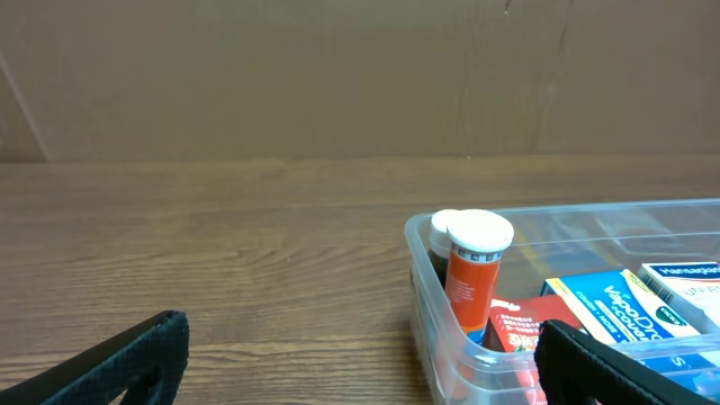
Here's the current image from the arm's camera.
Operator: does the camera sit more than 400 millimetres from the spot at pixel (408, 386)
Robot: no
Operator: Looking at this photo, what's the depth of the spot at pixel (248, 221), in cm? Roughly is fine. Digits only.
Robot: 44
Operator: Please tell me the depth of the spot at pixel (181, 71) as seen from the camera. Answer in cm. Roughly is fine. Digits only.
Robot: 51
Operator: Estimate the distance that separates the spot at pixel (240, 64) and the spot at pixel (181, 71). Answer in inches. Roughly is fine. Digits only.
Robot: 3
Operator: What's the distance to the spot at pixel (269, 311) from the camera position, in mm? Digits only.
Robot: 321
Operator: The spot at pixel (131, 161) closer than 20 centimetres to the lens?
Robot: no
